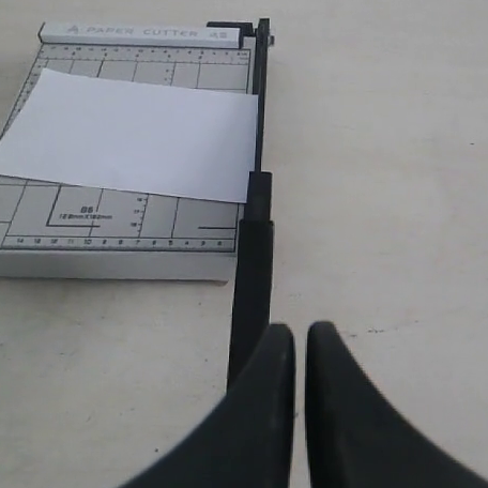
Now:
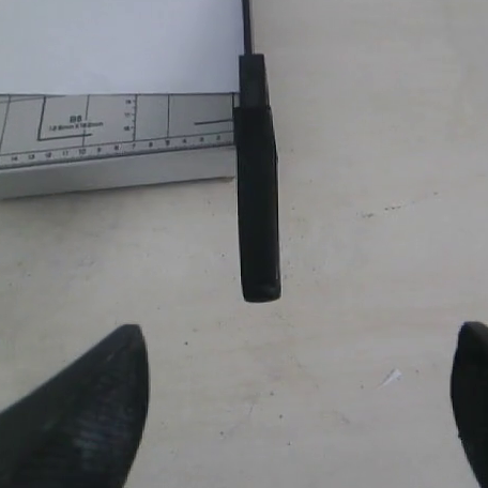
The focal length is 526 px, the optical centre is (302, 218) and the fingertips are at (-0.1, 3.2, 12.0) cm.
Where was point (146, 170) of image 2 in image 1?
[145, 266]
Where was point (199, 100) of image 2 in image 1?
[206, 206]
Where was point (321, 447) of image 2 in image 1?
out of view
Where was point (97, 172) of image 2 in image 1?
[98, 263]
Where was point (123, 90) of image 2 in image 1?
[136, 188]
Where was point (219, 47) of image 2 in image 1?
[231, 161]
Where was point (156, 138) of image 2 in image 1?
[160, 237]
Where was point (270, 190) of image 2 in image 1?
[265, 301]
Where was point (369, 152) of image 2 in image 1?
[357, 273]
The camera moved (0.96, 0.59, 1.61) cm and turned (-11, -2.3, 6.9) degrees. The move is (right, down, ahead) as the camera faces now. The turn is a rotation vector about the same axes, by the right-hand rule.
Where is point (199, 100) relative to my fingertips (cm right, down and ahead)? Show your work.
In image 1: (206, 206)
Lens distortion: small
With the camera's turn undone = (206, 206) rotated by (11, 2.3, -6.9) degrees = (219, 115)
Shift in x = 219 - 199 = 20 px
Pixels from centre = 219 - 302 = -83 px
Depth = (focal length * move right - pixels from centre * move ahead) / shift = (526 * 0.96 - (-83) * 1.61) / 20 = (504.96 - (-133.63)) / 20 = 638.59 / 20 = 31.9 cm
Right of the camera = (x - centre x) * depth / focal length = (199 - 302) * 31.9 / 526 = -6.2 cm
Down from the camera = (y - centre y) * depth / focal length = (100 - 218) * 31.9 / 526 = -7.2 cm
Offset = (right, down, depth) - fingertips = (-6.2, -7.2, 31.9) - (-0.1, 3.2, 12.0) = (-6.1, -10.4, 19.9) cm
Would the fingertips close on that exact spot? no
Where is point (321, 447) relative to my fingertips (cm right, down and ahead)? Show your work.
In image 1: out of view, so can't triangulate
Estimated depth ≈ 27.2 cm
Right of the camera = (x - centre x) * depth / focal length = (321 - 302) * 27.2 / 526 = 1.0 cm
Down from the camera = (y - centre y) * depth / focal length = (447 - 218) * 27.2 / 526 = 11.8 cm
Offset = (right, down, depth) - fingertips = (1.0, 11.8, 27.2) - (-0.1, 3.2, 12.0) = (1.1, 8.6, 15.2) cm
Would the fingertips close on that exact spot? no
